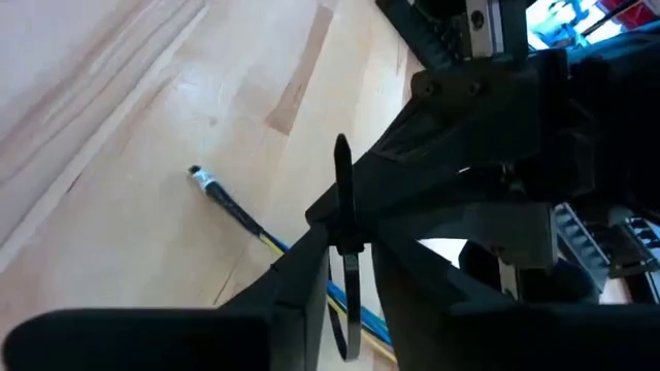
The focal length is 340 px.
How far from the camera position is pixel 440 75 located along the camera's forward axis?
0.130 metres

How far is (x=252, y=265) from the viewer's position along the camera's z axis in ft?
0.604

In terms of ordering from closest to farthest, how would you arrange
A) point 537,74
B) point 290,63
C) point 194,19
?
1. point 537,74
2. point 194,19
3. point 290,63

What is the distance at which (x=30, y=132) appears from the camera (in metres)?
0.159

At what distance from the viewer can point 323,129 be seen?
0.253 metres

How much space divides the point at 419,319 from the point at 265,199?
148 mm

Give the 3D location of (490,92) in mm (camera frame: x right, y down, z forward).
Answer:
(50, -29, 103)

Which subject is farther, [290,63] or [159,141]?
[290,63]

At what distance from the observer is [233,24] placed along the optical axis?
0.833 ft

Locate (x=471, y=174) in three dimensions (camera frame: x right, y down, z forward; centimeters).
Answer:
(4.9, -0.4, 11.6)

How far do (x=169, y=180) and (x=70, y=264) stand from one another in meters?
0.058

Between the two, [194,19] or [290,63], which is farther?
[290,63]

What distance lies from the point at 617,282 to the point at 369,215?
41.3cm

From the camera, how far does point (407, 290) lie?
2.94 inches

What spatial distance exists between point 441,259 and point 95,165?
17.1 cm

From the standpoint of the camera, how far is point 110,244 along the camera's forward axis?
6.14 inches

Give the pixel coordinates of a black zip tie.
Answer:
[345,222]

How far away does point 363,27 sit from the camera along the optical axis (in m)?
0.339
